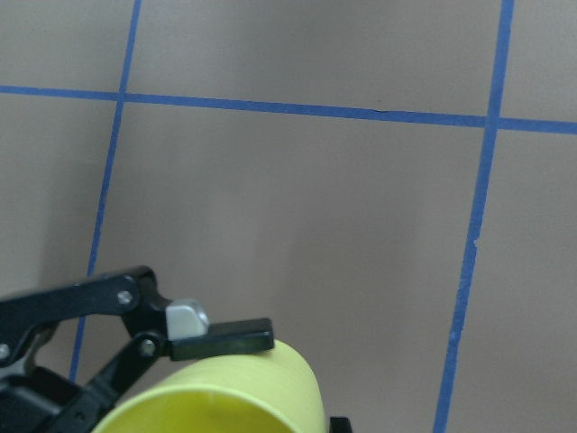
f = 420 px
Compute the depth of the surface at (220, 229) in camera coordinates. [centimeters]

It's roughly 42.7 cm from the lens.

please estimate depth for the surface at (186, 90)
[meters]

Maybe 0.450 m.

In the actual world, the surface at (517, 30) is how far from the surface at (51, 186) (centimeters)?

Estimated: 51.5 cm.

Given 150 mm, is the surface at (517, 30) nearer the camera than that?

no

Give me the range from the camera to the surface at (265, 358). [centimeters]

The camera is 17.2 cm from the surface at (265, 358).

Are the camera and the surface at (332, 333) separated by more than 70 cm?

no

